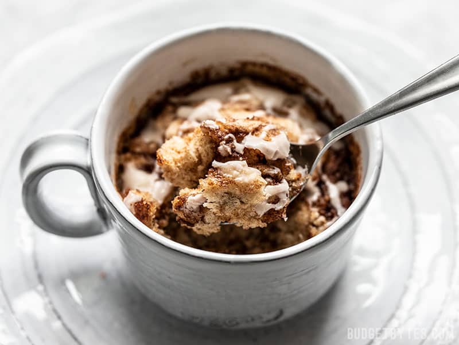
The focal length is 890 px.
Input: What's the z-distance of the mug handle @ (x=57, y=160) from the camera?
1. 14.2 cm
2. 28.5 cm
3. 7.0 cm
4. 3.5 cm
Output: 2.
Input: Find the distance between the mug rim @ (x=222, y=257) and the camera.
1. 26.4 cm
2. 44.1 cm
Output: 1.
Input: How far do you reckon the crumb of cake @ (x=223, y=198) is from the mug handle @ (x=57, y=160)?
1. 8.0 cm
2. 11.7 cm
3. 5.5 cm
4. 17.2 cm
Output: 3.
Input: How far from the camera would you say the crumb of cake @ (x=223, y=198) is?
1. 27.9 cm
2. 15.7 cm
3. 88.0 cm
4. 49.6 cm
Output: 1.
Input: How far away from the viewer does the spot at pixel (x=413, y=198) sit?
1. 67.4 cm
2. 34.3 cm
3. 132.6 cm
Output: 2.
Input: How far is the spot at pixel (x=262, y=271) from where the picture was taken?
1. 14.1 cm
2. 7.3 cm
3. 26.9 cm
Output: 3.
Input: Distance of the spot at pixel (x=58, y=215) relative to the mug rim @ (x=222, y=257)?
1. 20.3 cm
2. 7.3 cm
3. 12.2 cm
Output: 2.
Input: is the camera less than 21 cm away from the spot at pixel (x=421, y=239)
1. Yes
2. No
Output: 2.
